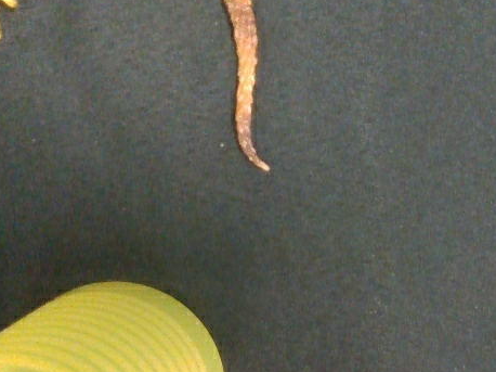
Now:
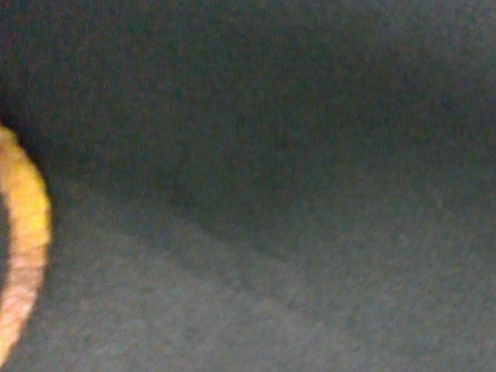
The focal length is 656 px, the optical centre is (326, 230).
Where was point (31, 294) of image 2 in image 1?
[251, 30]
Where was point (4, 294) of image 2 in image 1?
[233, 38]
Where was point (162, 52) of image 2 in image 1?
out of view
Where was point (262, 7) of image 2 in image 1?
out of view
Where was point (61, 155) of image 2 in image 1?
out of view
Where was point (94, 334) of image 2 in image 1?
[303, 40]
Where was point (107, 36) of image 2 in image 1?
out of view
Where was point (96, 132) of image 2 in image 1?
out of view
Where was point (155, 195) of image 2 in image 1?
out of view
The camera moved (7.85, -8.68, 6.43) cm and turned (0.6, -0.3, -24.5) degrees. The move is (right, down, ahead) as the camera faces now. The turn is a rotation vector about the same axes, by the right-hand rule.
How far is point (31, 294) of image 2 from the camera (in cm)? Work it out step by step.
Match in image 1: (251, 30)
Lens distortion: small
With the camera's turn undone = (251, 30) rotated by (-0.6, 0.3, 24.5) degrees = (343, 25)
Shift in x = 343 − 31 = 312 px
Pixels from centre = 343 − 326 = 17 px
Depth = (focal length × move right − pixels from centre × move ahead) / shift = (656 × 7.85 − 17 × 6.43) / 312 = (5149.6 − 109.31) / 312 = 5040.29 / 312 = 16.2 cm
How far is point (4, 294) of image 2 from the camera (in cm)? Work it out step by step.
Match in image 1: (233, 38)
Lens distortion: small
With the camera's turn undone = (233, 38) rotated by (-0.6, 0.3, 24.5) degrees = (323, 25)
Shift in x = 323 − 4 = 319 px
Pixels from centre = 323 − 326 = -3 px
Depth = (focal length × move right − pixels from centre × move ahead) / shift = (656 × 7.85 − (-3) × 6.43) / 319 = (5149.6 − (-19.29)) / 319 = 5168.89 / 319 = 16.2 cm
